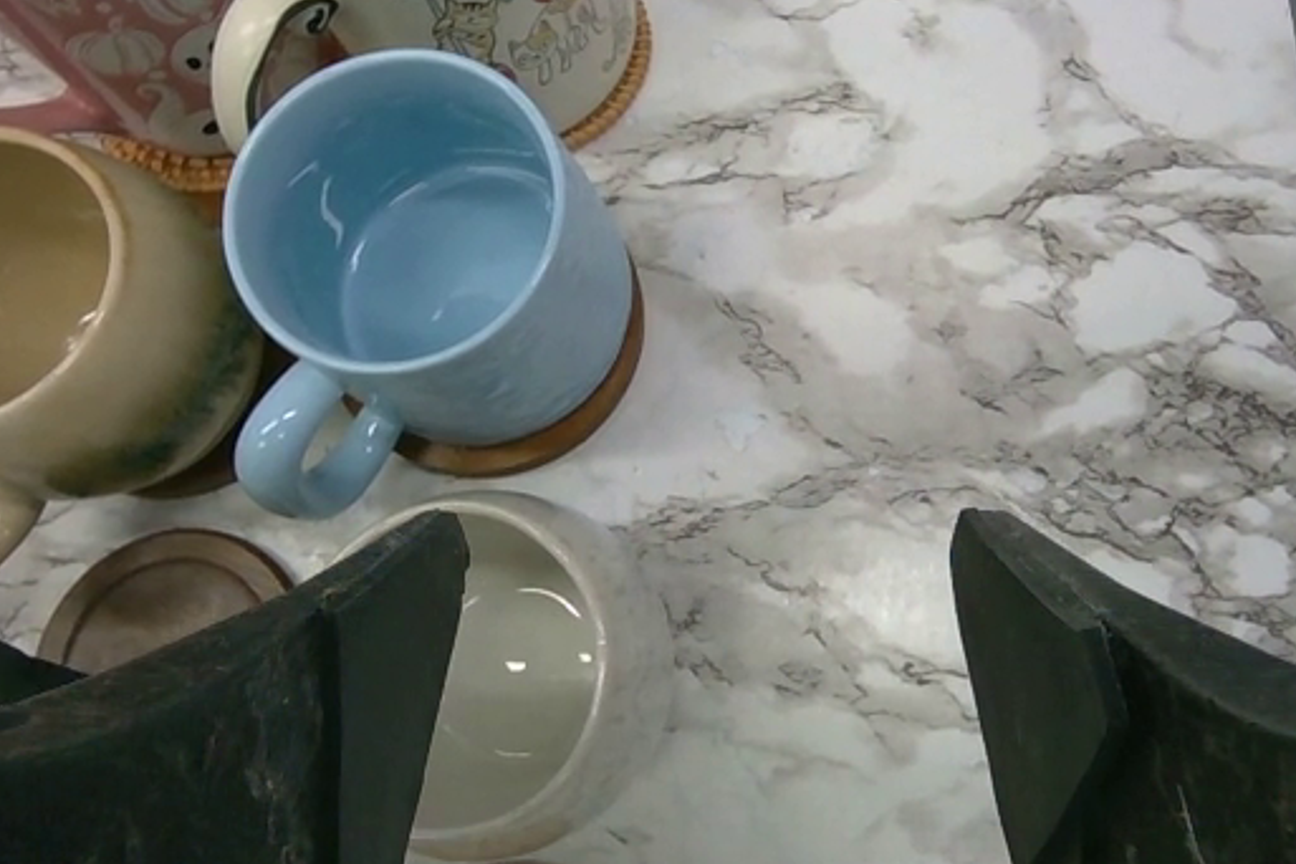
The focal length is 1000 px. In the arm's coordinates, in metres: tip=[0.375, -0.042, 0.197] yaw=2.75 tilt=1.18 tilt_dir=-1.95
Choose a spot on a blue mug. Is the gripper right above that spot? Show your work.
Blue mug: at (425, 248)
Where the gripper would land: (739, 629)
Error right in the picture ≈ -0.106 m
Error up in the picture ≈ 0.127 m
Picture right, in the arm's axes = (cos(yaw), sin(yaw)) = (cos(2.75), sin(2.75)) = (-0.924, 0.382)
Picture up, in the arm's axes = (-sin(yaw), cos(yaw)) = (-0.382, -0.924)
Move = error right * picture right + error up * picture up = -0.106 * (-0.924, 0.382) + 0.127 * (-0.382, -0.924) = (0.049, -0.158) m
New position = tip + move = (0.375, -0.042) + (0.049, -0.158) = (0.424, -0.200) m
Length of the move = sqrt(0.049^2 + (-0.158)^2) = 0.165 m
Lined up (within 0.02 m)? 0.165 >= 0.02, so no
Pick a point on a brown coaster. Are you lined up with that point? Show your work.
Brown coaster: at (168, 584)
Where the gripper would land: (739, 629)
Error right in the picture ≈ -0.187 m
Error up in the picture ≈ 0.016 m
Picture right, in the arm's axes = (cos(yaw), sin(yaw)) = (cos(2.75), sin(2.75)) = (-0.924, 0.382)
Picture up, in the arm's axes = (-sin(yaw), cos(yaw)) = (-0.382, -0.924)
Move = error right * picture right + error up * picture up = -0.187 * (-0.924, 0.382) + 0.016 * (-0.382, -0.924) = (0.167, -0.086) m
New position = tip + move = (0.375, -0.042) + (0.167, -0.086) = (0.542, -0.128) m
Length of the move = sqrt(0.167^2 + (-0.086)^2) = 0.188 m
Lined up (within 0.02 m)? 0.188 >= 0.02, so no
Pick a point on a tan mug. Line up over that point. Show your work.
Tan mug: at (99, 339)
Where the gripper would land: (739, 629)
Error right in the picture ≈ -0.159 m
Error up in the picture ≈ 0.066 m
Picture right, in the arm's axes = (cos(yaw), sin(yaw)) = (cos(2.75), sin(2.75)) = (-0.924, 0.382)
Picture up, in the arm's axes = (-sin(yaw), cos(yaw)) = (-0.382, -0.924)
Move = error right * picture right + error up * picture up = -0.159 * (-0.924, 0.382) + 0.066 * (-0.382, -0.924) = (0.122, -0.122) m
New position = tip + move = (0.375, -0.042) + (0.122, -0.122) = (0.497, -0.164) m
Length of the move = sqrt(0.122^2 + (-0.122)^2) = 0.173 m
Lined up before the move (within 0.02 m)? 0.173 >= 0.02, so no
